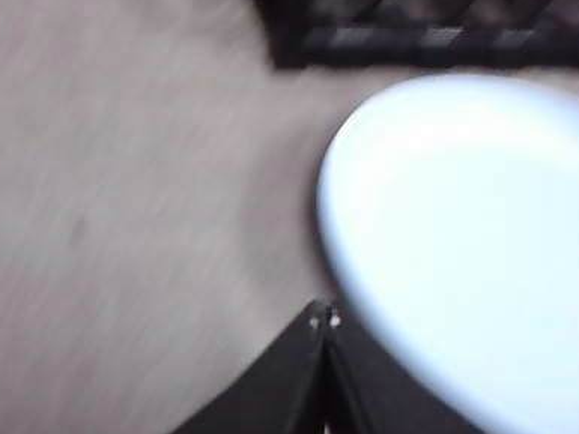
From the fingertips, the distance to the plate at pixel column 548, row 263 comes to 18.6 cm.
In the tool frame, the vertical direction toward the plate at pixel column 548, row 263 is down.
